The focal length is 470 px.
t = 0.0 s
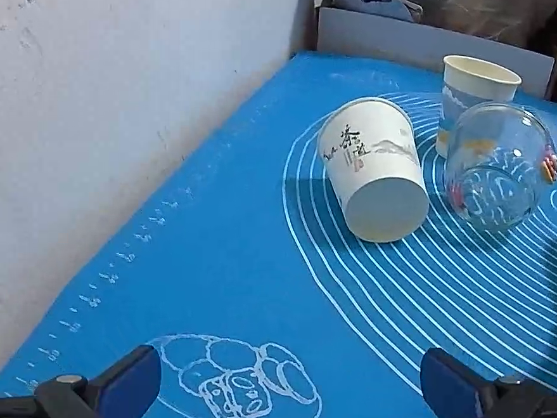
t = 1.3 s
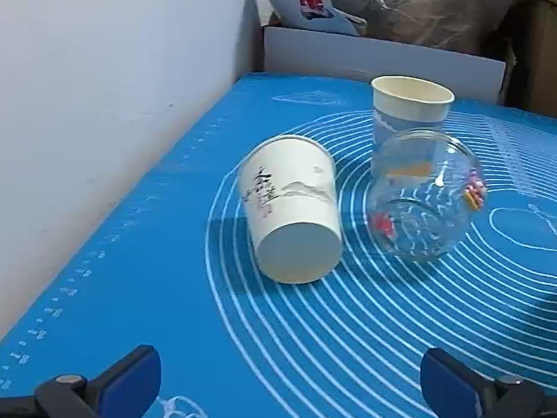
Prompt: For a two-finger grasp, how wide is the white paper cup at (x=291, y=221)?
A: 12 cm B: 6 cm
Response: B

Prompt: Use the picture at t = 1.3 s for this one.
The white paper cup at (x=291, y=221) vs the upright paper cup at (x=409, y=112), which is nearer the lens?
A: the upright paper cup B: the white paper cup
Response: B

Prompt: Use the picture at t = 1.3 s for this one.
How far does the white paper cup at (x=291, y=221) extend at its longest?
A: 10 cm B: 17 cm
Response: A

